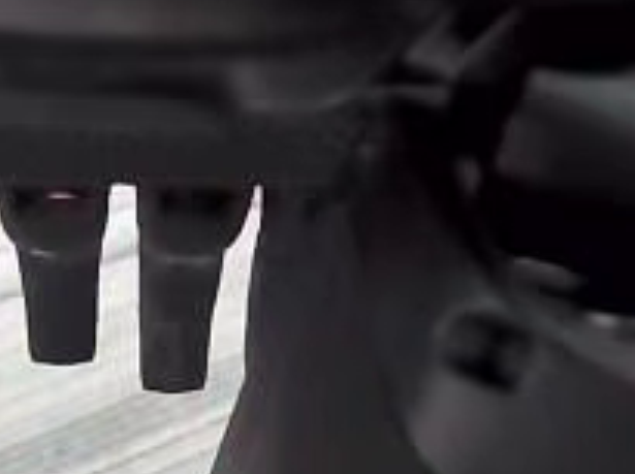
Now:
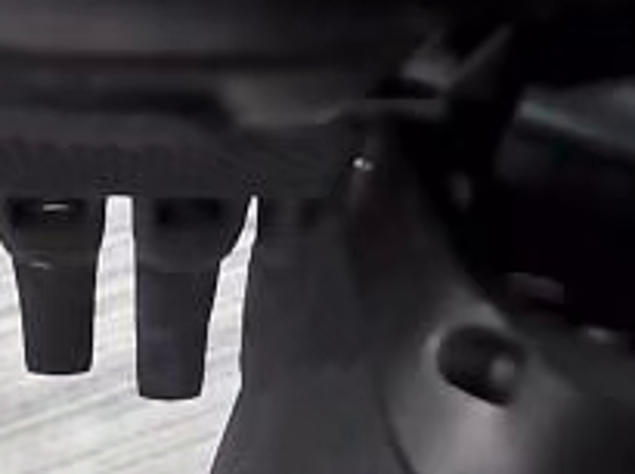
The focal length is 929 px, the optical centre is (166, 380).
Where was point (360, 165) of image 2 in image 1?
on the gripper
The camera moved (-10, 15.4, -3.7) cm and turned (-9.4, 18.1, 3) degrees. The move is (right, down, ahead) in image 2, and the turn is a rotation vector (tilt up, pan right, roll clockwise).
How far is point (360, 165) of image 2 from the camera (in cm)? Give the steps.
Match in image 1: it moves with the camera, so can't triangulate
Depth ≈ 8.2 cm
